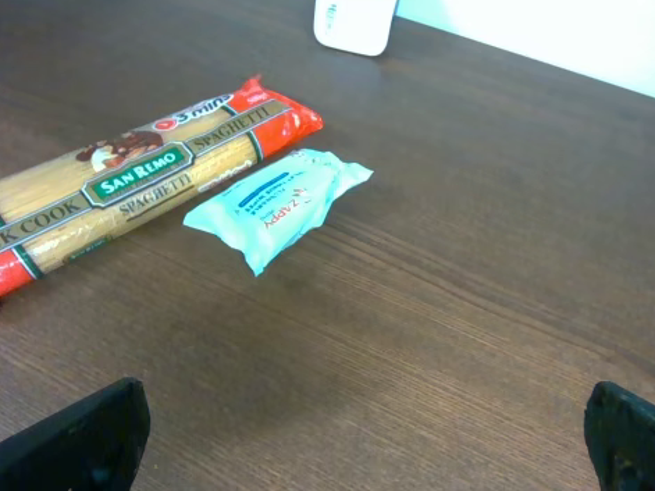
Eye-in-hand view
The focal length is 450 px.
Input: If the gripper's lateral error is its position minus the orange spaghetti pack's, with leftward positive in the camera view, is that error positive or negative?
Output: negative
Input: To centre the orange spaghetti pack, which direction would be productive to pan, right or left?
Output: left
